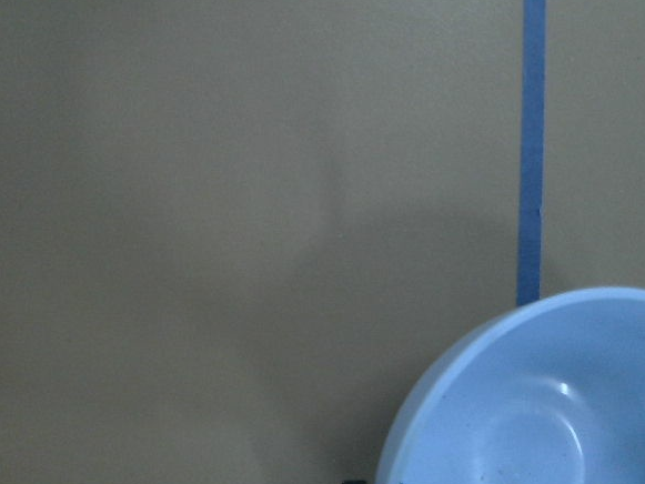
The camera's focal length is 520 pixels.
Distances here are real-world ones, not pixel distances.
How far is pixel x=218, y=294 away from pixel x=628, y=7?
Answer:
~20.9 centimetres
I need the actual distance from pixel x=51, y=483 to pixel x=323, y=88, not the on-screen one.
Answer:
~17.5 centimetres
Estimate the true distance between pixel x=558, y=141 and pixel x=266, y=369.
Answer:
~14.9 centimetres
